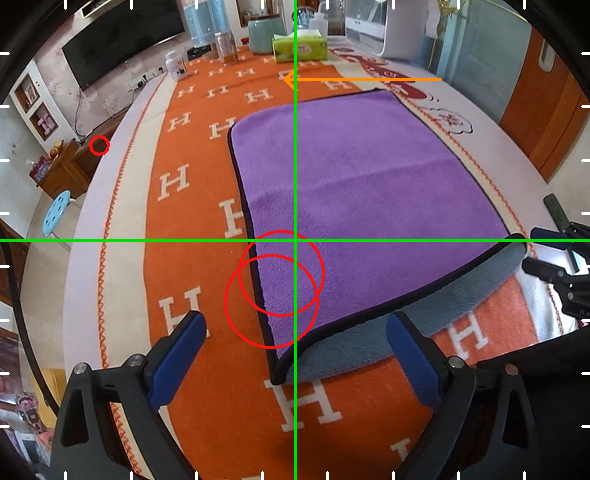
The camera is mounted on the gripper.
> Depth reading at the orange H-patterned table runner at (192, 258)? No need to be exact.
20 centimeters
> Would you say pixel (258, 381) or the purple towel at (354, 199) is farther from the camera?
the purple towel at (354, 199)
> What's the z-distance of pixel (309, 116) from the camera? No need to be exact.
28 centimeters
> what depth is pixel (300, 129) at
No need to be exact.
26 centimeters
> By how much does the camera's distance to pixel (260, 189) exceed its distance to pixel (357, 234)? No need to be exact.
3 centimeters
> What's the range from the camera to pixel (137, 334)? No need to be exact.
17 centimeters
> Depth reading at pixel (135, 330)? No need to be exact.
17 centimeters
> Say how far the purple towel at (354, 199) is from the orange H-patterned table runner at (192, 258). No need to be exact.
17 centimeters
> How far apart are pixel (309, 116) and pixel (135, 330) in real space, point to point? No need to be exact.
33 centimeters
